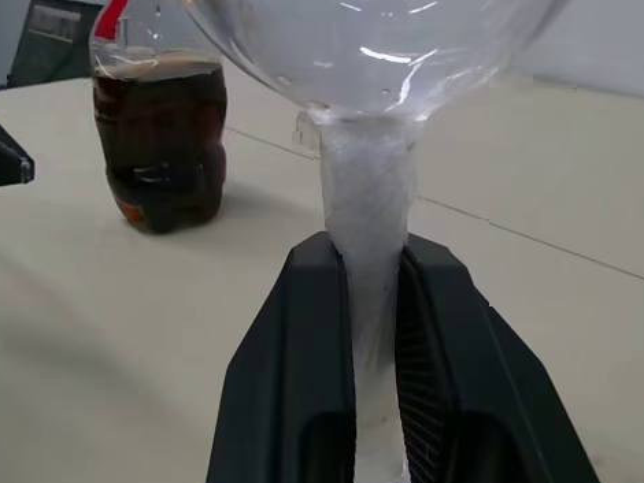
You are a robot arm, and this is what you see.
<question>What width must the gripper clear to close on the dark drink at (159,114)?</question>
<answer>0.061 m</answer>
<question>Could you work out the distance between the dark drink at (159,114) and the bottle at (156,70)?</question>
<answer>0.021 m</answer>
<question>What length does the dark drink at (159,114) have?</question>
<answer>0.088 m</answer>
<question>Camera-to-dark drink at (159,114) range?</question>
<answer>0.266 m</answer>
